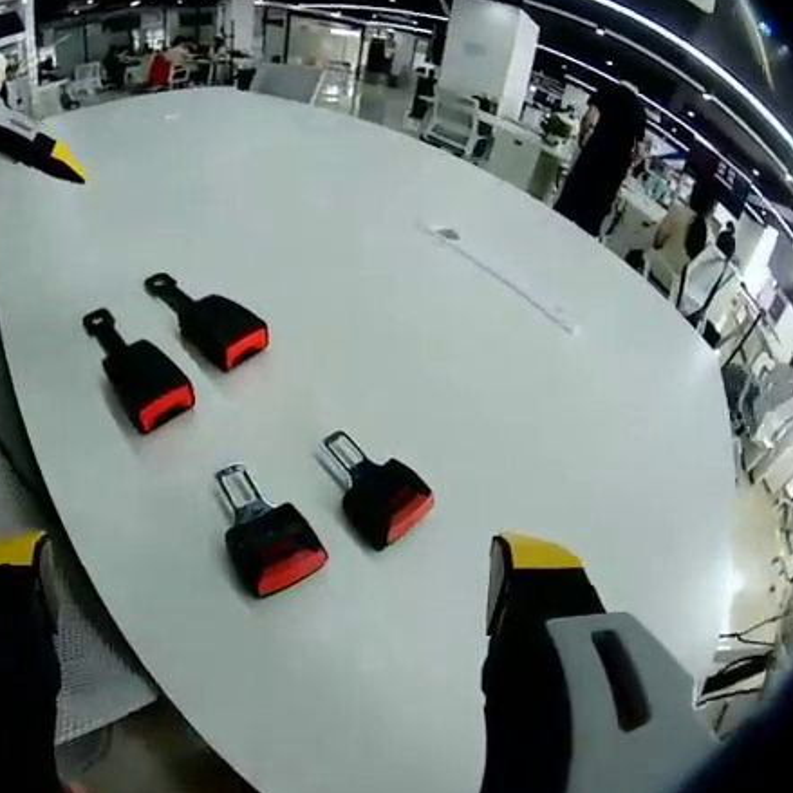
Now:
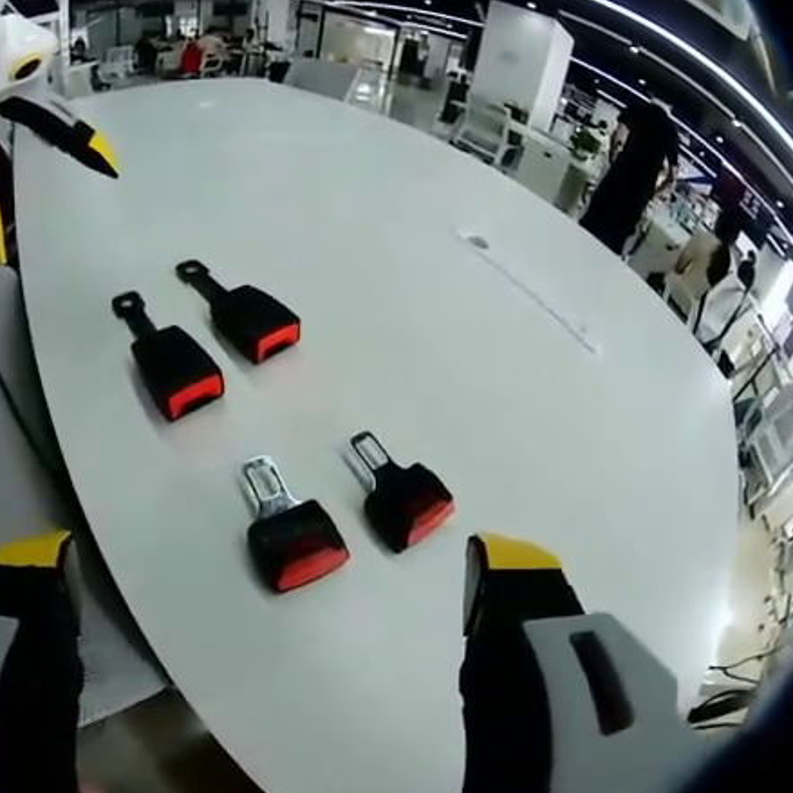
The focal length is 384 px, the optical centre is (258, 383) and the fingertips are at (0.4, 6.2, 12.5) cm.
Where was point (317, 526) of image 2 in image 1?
[293, 529]
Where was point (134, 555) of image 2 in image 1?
[116, 569]
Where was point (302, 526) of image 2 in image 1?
[278, 530]
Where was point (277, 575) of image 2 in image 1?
[256, 579]
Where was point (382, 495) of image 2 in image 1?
[359, 494]
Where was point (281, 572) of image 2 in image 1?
[260, 576]
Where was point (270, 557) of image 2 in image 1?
[248, 562]
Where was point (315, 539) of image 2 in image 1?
[292, 542]
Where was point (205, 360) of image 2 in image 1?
[174, 371]
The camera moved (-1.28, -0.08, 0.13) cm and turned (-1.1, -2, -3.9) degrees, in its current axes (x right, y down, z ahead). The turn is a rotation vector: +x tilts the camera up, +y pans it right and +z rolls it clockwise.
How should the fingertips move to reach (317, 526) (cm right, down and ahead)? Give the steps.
Match in image 1: (293, 529)
Lens distortion: too large to triangulate
Depth ≈ 21.9 cm
Right of the camera ≈ 3.5 cm
Down from the camera ≈ 8.7 cm
Offset = (right, down, depth) - fingertips = (3.5, 8.7, 21.9) - (0.4, 6.2, 12.5) = (3.1, 2.5, 9.4) cm
If I closed now, would that point be between the fingertips? no
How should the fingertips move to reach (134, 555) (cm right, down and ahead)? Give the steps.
Match in image 1: (116, 569)
Lens distortion: too large to triangulate
Depth ≈ 21.5 cm
Right of the camera ≈ -7.8 cm
Down from the camera ≈ 10.8 cm
Offset = (right, down, depth) - fingertips = (-7.8, 10.8, 21.5) - (0.4, 6.2, 12.5) = (-8.2, 4.6, 9.0) cm
If I closed now, would that point be between the fingertips? no
